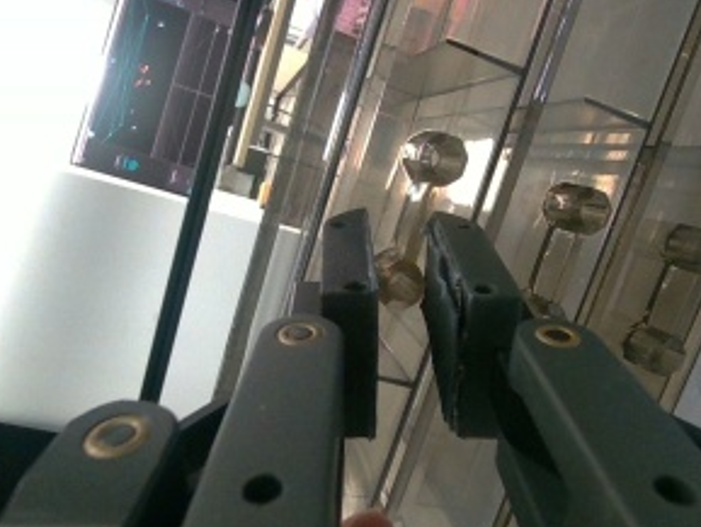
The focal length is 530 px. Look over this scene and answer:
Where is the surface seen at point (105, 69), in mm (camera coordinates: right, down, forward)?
(-614, -488, 1328)

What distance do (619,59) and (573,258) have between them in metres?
0.04

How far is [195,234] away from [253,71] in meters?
0.45

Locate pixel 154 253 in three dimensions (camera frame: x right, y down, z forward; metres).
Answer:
(-0.505, -0.025, 1.361)

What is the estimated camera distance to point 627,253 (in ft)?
0.39

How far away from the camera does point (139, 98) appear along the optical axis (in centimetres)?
135.4

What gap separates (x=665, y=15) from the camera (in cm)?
10.9

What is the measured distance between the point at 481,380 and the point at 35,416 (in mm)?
1530

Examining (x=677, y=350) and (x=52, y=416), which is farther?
(x=52, y=416)

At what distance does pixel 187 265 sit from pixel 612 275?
2.870 feet

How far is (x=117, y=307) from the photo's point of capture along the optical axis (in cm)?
134.5

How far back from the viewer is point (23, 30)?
126.2 cm

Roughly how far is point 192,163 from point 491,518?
1382mm

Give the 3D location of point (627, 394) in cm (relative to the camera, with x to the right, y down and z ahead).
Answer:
(3.4, 1.6, 6.3)

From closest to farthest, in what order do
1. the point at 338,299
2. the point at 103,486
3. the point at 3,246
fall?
the point at 103,486
the point at 338,299
the point at 3,246

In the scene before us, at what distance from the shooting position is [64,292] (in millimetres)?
1313

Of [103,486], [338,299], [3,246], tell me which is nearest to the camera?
[103,486]

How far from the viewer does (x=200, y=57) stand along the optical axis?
137.8 cm

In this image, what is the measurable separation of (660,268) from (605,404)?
0.08m

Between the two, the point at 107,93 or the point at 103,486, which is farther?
the point at 107,93

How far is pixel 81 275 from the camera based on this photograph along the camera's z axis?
1322 mm

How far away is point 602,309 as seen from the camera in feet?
0.40

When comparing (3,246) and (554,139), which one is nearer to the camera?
(554,139)
